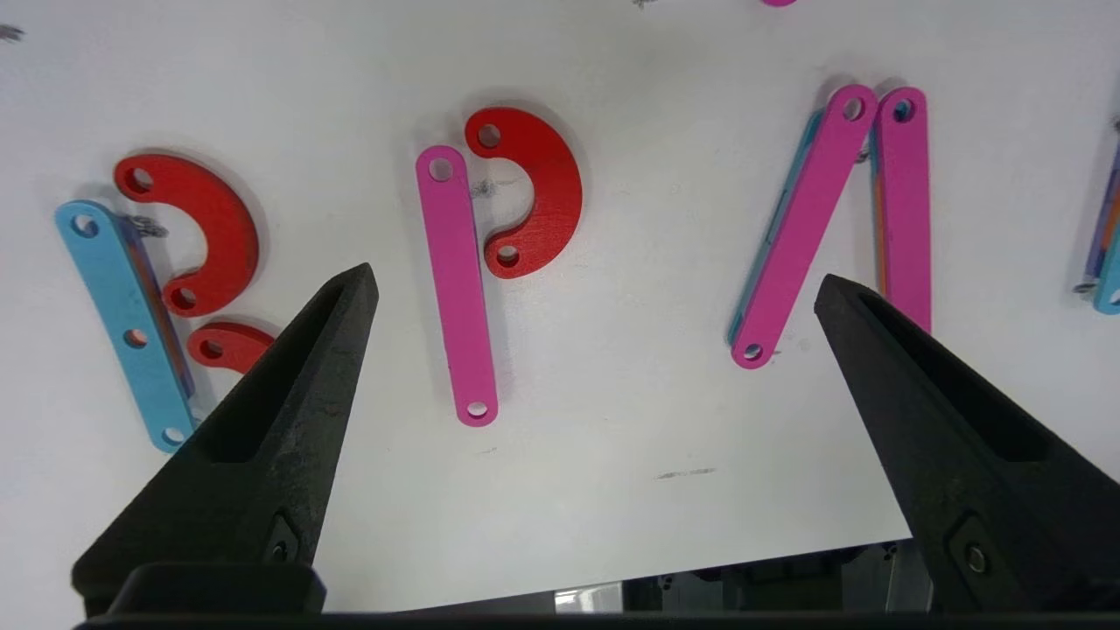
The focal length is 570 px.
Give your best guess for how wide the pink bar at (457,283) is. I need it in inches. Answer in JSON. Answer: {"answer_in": 0.8}
